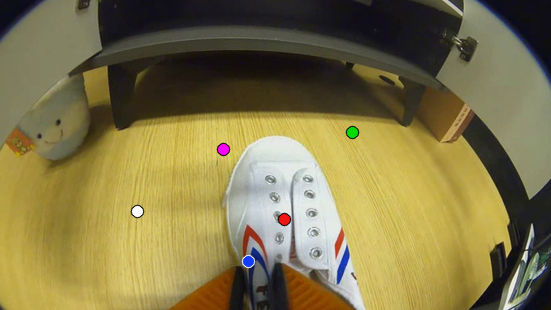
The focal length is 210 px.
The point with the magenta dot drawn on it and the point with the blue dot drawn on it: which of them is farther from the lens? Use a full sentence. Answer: Probably the point with the magenta dot drawn on it.
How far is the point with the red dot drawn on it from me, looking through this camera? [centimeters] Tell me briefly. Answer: Approximately 14.7 centimeters.
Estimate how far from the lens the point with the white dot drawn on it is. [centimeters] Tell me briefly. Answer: It's roughly 16.4 centimeters from the lens.
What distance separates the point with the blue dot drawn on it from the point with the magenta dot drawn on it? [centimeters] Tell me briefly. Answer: 14.8 centimeters
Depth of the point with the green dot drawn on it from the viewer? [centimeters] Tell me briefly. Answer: 29.7 centimeters from the camera.
